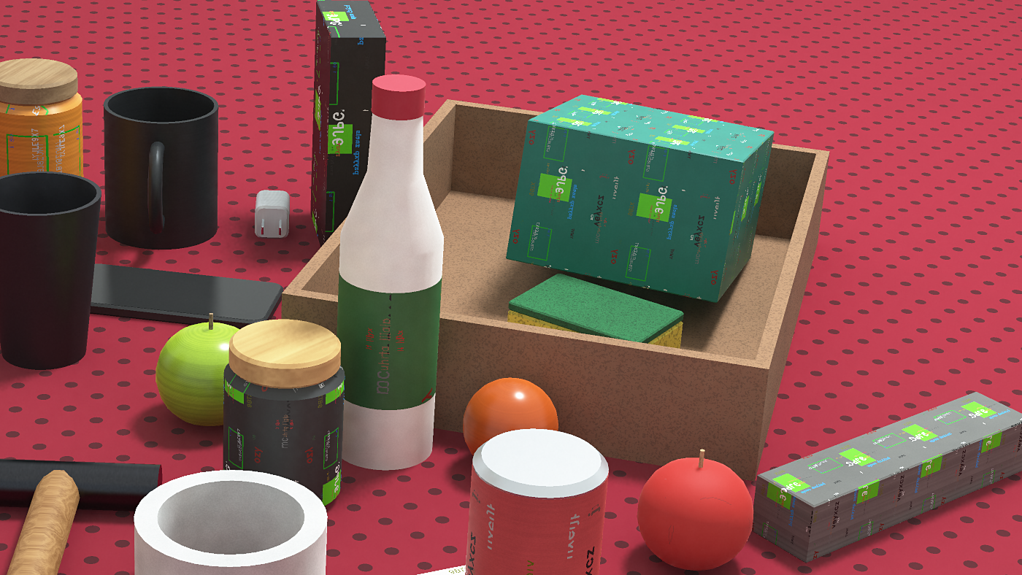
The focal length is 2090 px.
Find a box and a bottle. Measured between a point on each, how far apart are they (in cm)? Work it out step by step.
Box: pixel (887, 476), depth ≈ 119.5 cm
Bottle: pixel (390, 290), depth ≈ 119.3 cm
Offset across the image ≈ 30.3 cm
Depth offset = 119.5 − 119.3 = 0.2 cm
Distance = √(offset across the image² + depth offset²) = √(30.3² + 0.2²) = 30.3 cm
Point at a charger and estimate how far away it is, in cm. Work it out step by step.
Pixel: (272, 214)
Opposite edges: (272, 190), (272, 238)
Apparent size = 238 − 190 = 48 px
Actual size ≈ 3.7 cm
Distance from the camera = focal length × actual size ÷ apparent size = 2090 × 3.7 ÷ 48 = 161.1 cm
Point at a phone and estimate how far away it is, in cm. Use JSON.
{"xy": [181, 296], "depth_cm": 142.8}
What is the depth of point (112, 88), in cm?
184.2
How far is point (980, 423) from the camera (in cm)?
126.3
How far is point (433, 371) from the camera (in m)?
1.24
